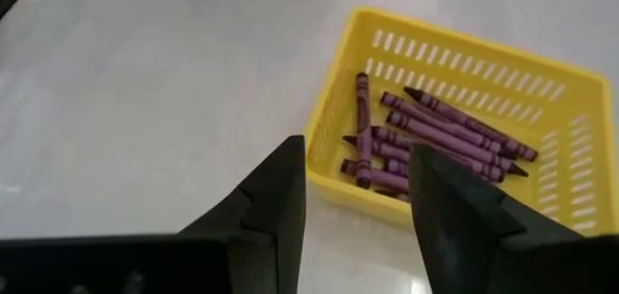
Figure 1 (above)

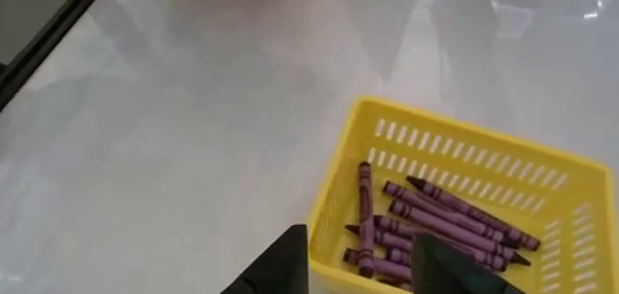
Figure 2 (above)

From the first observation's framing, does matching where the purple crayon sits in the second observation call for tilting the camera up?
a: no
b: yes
b
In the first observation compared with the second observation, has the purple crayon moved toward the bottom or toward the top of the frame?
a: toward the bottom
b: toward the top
b
